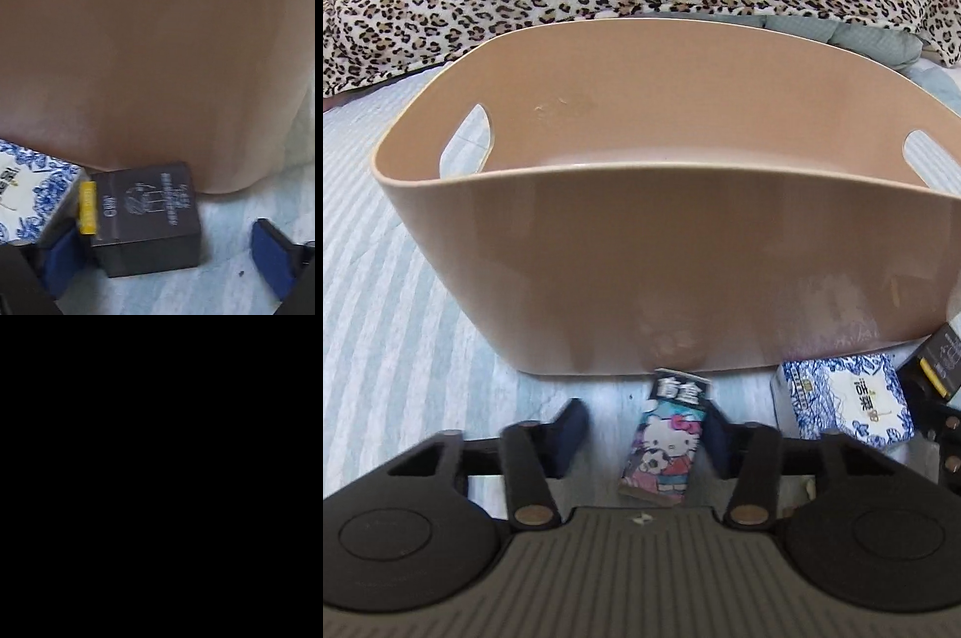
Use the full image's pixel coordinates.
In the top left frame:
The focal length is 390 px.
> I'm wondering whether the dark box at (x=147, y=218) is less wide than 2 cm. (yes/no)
No.
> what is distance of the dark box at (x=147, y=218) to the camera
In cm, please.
13.4 cm.
